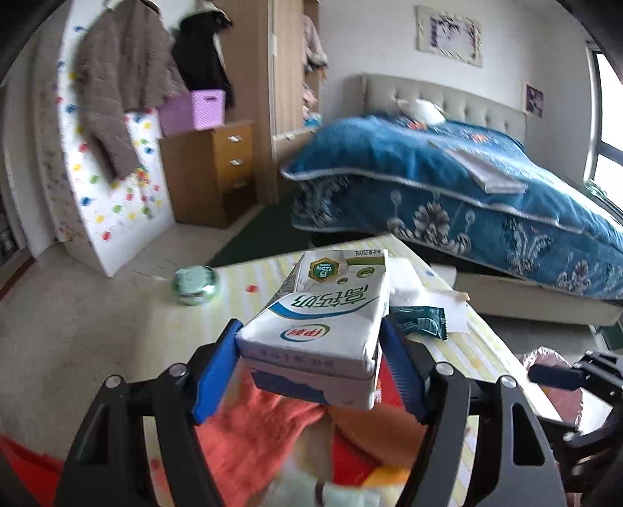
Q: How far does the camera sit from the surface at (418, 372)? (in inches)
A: 2.7 inches
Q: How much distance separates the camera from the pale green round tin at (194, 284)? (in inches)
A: 11.7 inches
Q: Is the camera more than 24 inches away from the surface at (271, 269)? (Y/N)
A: N
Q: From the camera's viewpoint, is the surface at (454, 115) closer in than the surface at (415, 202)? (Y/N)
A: N
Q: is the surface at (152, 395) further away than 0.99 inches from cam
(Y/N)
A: Y
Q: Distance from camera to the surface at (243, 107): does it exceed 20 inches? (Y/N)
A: Y
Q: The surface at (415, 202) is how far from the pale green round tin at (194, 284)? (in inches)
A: 18.2 inches
